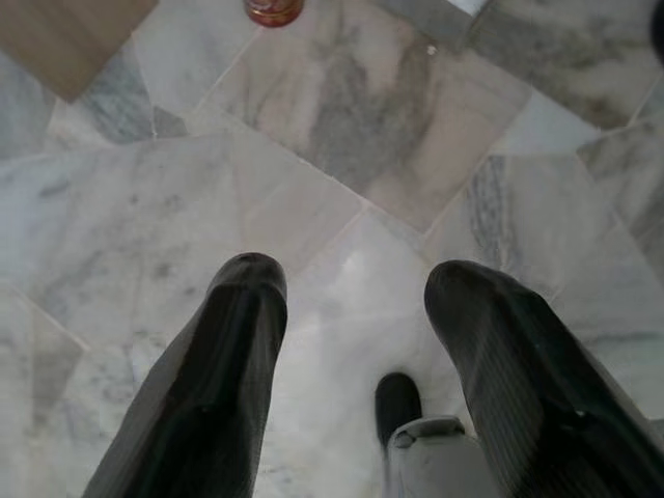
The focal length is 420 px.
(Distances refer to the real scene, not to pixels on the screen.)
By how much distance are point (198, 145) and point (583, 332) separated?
0.696m

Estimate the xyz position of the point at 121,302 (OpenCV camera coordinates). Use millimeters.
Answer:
(-347, 83, 671)

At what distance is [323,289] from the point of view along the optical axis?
66.1cm

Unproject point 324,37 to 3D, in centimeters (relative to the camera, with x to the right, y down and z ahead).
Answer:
(-2.1, -37.2, 72.1)

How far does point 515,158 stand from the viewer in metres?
0.692

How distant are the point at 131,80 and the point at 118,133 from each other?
98 millimetres

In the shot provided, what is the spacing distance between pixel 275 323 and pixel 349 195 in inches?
24.00

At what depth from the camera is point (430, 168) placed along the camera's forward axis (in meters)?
0.689

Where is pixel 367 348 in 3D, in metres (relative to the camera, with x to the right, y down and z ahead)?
(0.049, 0.152, 0.650)

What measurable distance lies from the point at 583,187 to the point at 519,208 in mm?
117

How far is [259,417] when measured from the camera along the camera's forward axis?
2.92 inches

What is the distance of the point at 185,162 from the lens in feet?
2.287

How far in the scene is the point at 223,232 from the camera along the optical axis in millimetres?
680

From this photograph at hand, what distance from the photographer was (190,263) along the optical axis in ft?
2.220

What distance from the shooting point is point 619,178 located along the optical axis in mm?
692

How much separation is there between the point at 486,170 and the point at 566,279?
8.59 inches

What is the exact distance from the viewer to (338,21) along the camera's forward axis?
0.725m

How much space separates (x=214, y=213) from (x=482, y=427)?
65.6cm
